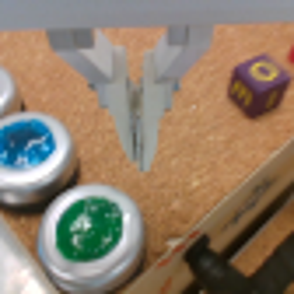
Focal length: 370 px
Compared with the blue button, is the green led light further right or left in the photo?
Right
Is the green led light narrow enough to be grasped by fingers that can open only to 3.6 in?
Yes
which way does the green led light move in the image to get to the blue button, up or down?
Up
